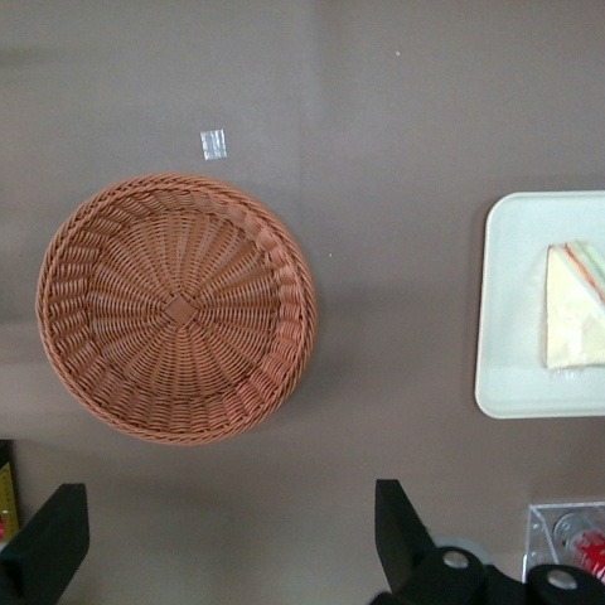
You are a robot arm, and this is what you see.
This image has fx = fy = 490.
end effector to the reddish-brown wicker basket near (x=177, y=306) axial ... 39.5 cm
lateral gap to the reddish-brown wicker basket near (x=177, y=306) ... left 8.5 cm
